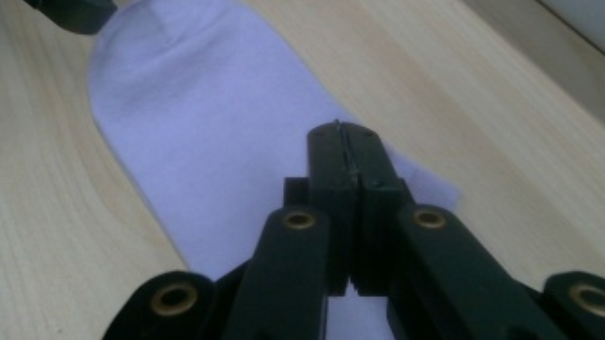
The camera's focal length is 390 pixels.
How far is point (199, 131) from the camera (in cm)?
16.0
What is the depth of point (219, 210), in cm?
14.6
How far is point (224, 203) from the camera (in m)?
0.147
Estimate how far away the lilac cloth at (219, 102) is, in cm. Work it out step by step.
Actual span ≈ 8.6 cm
Opposite edges: (133, 179), (286, 44)
Span in the image = √((286 - 133)² + (179 - 44)²) = 204 px
Depth = focal length × actual span / span in the image = 390 × 8.6 / 204 = 16.4 cm
